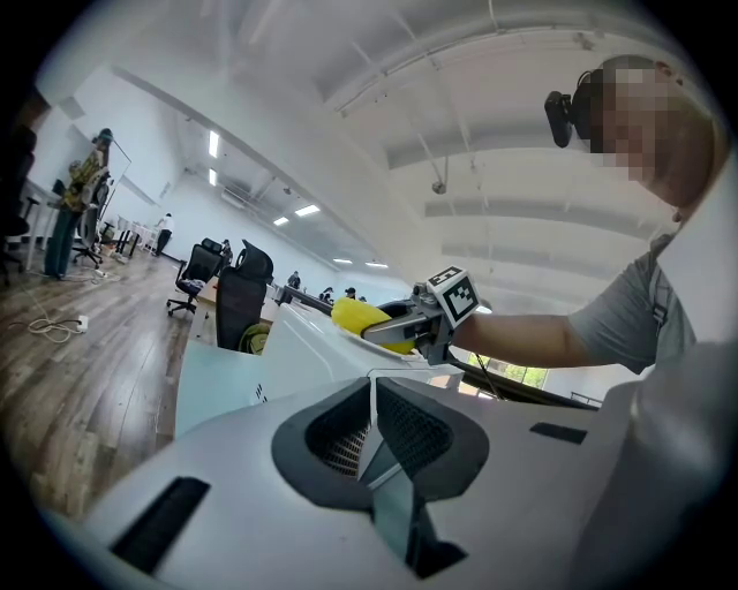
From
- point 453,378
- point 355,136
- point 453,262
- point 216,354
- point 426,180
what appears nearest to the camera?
point 453,378

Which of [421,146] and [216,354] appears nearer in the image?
[216,354]

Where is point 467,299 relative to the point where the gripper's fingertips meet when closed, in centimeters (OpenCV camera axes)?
(13.9, -4.3, 13.2)

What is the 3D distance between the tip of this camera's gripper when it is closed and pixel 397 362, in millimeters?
133

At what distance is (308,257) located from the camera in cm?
574.9

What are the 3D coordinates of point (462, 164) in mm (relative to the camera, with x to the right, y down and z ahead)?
(1451, -2010, 2170)

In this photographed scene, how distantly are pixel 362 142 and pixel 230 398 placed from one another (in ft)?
10.68

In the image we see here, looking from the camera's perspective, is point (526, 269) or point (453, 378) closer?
point (453, 378)

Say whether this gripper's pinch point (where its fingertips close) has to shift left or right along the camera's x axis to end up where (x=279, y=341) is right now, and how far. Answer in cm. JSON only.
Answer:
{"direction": "left", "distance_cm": 17.7}

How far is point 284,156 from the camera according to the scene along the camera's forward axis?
1557 mm

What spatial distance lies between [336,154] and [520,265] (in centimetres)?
475.5

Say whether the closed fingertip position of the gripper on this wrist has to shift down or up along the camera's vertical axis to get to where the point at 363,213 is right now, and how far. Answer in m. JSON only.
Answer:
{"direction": "up", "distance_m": 1.317}

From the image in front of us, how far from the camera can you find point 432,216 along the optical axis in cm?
357.7

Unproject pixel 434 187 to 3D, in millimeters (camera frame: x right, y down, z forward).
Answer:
(816, -1345, 1954)

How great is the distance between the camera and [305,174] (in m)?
1.80

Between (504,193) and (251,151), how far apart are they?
373.7cm

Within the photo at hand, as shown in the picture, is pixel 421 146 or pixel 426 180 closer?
pixel 421 146

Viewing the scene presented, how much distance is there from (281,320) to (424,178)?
3.40 m

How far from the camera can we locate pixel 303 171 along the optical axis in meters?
1.78

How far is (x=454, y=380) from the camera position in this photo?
0.37m

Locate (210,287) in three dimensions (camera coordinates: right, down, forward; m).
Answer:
(-1.288, -0.040, 1.119)

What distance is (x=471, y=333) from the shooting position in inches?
11.06

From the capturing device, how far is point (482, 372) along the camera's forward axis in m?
0.63

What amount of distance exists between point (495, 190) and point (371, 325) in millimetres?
3569

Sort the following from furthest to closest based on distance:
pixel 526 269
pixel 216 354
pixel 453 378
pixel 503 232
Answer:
pixel 526 269 → pixel 503 232 → pixel 216 354 → pixel 453 378

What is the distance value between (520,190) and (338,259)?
4894 mm

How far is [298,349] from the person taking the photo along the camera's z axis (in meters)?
0.25
